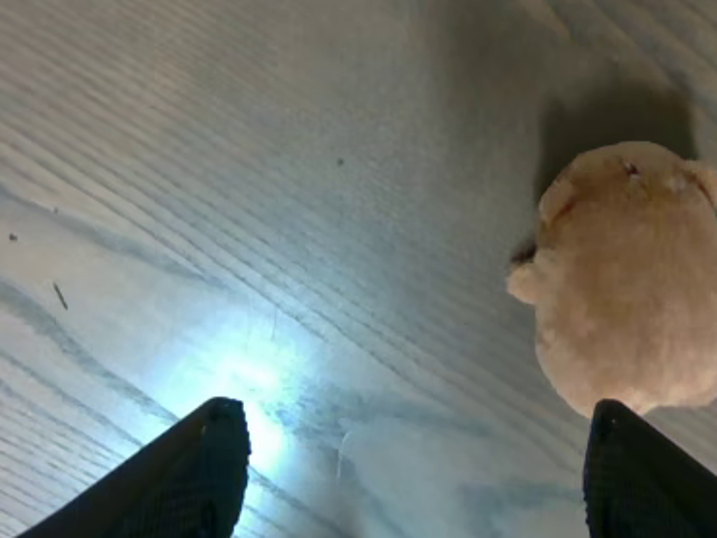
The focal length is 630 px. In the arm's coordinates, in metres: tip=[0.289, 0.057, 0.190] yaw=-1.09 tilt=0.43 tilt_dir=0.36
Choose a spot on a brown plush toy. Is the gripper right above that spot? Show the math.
Brown plush toy: pixel (627, 279)
Going straight down, the gripper lands at: (381, 270)
Gap right in the image ≈ 0.085 m
Gap up in the image ≈ 0.007 m
Image right, in the arm's axes = (cos(yaw), sin(yaw)) = (cos(-1.09), sin(-1.09)) = (0.462, -0.887)
Image up, in the arm's axes = (-sin(yaw), cos(yaw)) = (0.887, 0.462)
Move = gap right · image right + gap up · image up = 0.085 · (0.462, -0.887) + 0.007 · (0.887, 0.462) = (0.045, -0.072) m
Goal = tip + move = (0.289, 0.057) + (0.045, -0.072) = (0.334, -0.015) m
Length of the move = √(0.045² + (-0.072)²) = 0.085 m
Lined up (within 0.02 m)? 0.085 ≥ 0.02, so no
